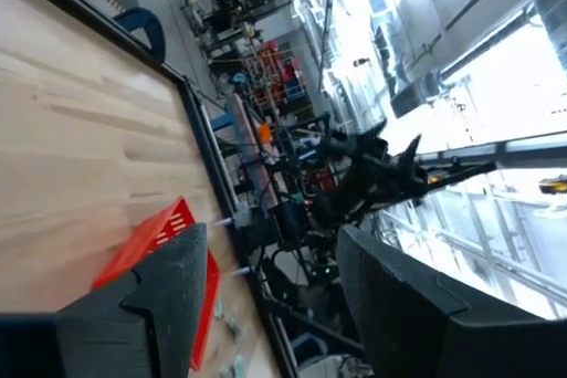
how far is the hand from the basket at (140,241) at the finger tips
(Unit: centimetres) 24.2
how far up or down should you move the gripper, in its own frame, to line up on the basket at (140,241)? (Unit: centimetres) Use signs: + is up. -10.6
